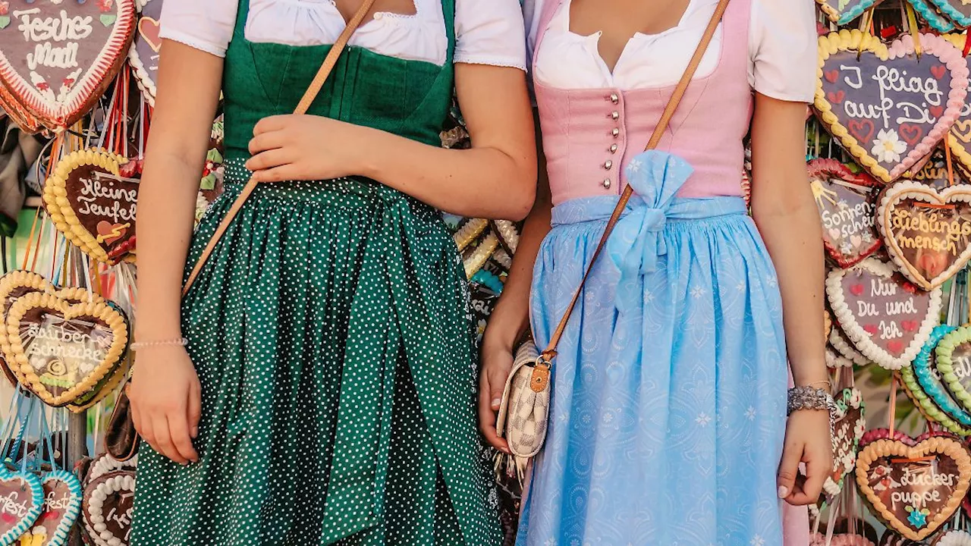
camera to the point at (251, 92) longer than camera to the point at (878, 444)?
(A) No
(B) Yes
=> A
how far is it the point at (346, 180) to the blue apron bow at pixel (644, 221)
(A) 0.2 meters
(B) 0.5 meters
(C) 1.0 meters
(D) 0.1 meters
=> B
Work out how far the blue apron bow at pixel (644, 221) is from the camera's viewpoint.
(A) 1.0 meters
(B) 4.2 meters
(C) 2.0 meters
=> C
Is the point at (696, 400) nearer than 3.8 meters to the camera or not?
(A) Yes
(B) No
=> A
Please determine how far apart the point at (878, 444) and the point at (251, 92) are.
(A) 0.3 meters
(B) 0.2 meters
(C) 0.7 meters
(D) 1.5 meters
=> D
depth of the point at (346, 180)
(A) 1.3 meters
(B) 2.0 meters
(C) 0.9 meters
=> B
